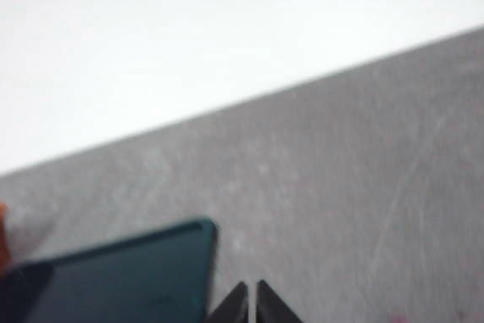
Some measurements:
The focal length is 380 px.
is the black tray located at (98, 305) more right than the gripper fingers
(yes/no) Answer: No.
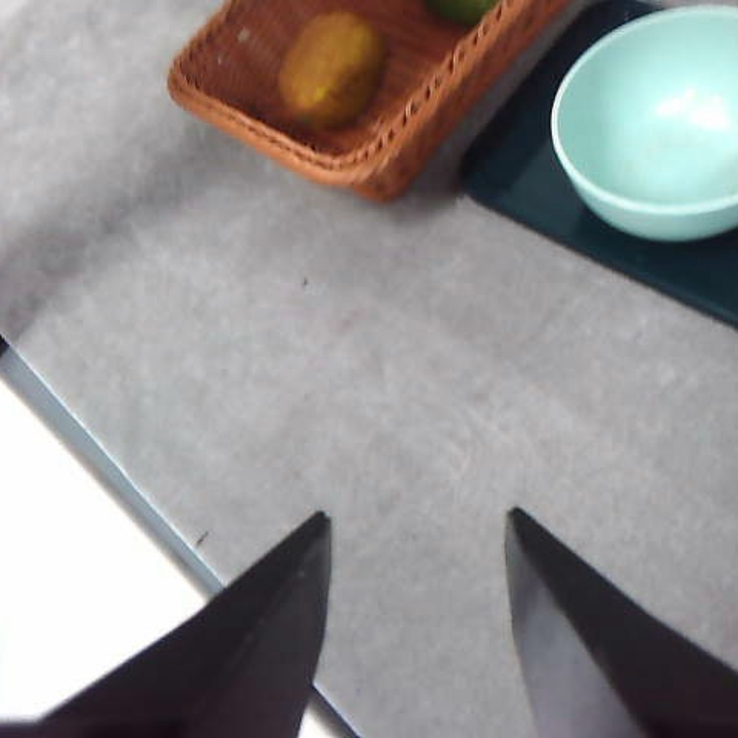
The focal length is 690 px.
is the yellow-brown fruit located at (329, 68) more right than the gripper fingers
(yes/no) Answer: No.
